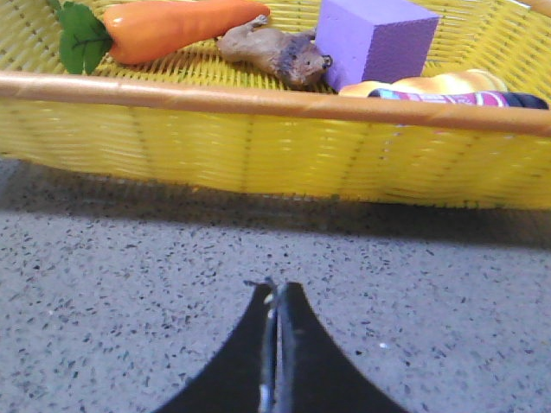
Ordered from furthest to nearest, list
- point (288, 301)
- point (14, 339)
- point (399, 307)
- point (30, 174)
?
point (30, 174) > point (399, 307) > point (14, 339) > point (288, 301)

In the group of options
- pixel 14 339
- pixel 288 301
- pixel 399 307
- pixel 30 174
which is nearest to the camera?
pixel 288 301

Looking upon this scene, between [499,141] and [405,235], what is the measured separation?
0.065m

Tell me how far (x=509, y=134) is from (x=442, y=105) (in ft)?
0.097

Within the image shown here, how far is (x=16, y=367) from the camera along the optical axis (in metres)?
0.140

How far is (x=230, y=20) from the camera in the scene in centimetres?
34.1

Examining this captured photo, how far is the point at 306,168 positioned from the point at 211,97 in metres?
0.058

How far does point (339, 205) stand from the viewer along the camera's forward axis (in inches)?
8.77

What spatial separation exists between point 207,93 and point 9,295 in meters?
0.106

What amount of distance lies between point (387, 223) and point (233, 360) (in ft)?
0.506

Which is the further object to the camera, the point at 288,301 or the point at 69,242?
the point at 69,242

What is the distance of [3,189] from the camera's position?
0.206 meters

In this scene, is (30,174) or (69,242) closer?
(69,242)

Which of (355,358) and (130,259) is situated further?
(130,259)

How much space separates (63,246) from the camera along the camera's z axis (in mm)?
182

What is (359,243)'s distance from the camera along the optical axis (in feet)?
0.665

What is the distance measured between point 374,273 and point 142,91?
0.121 meters

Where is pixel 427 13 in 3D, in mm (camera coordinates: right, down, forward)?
(109, -138, 302)

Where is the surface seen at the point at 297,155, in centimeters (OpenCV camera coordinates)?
(1.0, -2.1, 17.8)

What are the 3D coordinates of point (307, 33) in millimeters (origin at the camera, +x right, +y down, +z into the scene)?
(26, -141, 343)

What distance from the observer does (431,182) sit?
0.652 feet

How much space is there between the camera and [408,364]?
157mm

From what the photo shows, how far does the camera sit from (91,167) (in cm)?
20.3
